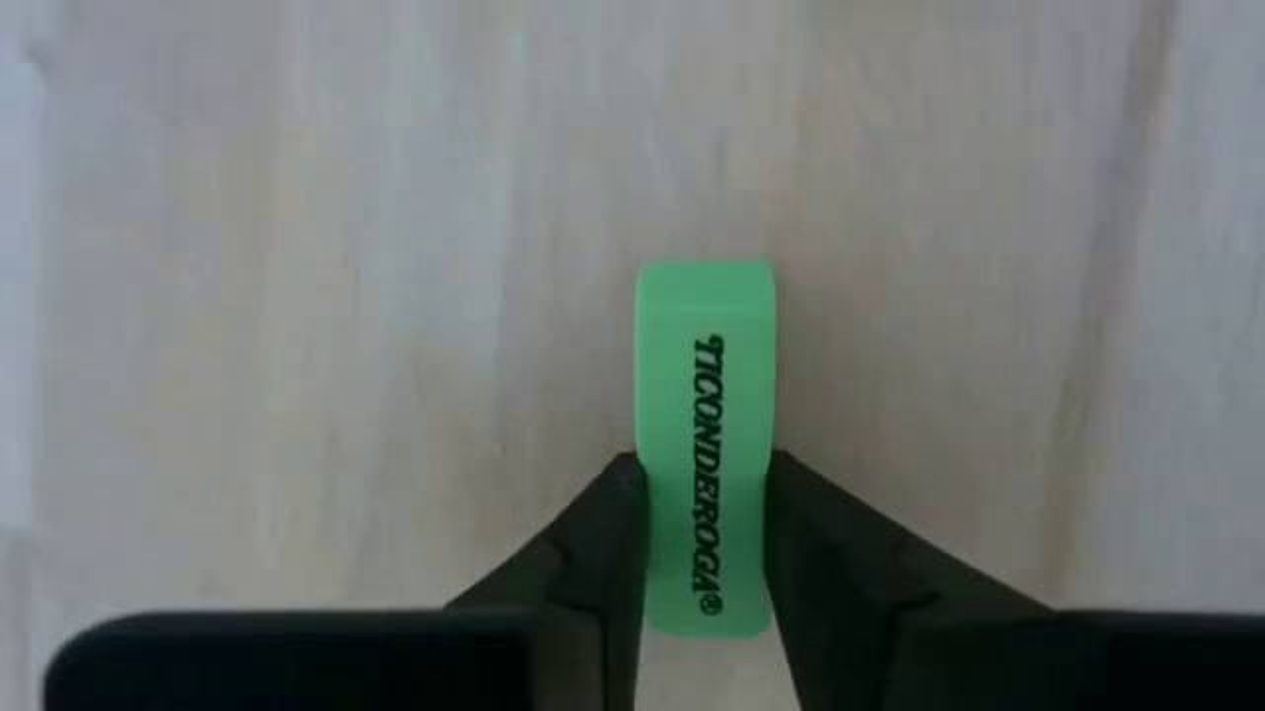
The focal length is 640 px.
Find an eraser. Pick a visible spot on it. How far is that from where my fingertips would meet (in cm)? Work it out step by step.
Where the fingertips would meet: pixel (696, 474), depth ≈ 11.0 cm
Eraser: pixel (704, 299), depth ≈ 9.5 cm
Ahead = object depth − fingertip depth = 9.5 − 11.0 = -1.5 cm
Right of the fingertips ≈ 0.0 cm
Down from the fingertips ≈ -2.8 cm
Straight-line distance = √(ahead² + right² + down²) = √((-1.5)² + 0.0² + (-2.8)²) = 3.2 cm
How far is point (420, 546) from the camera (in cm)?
11.4
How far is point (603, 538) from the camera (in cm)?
7.3
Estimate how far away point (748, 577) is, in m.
0.098
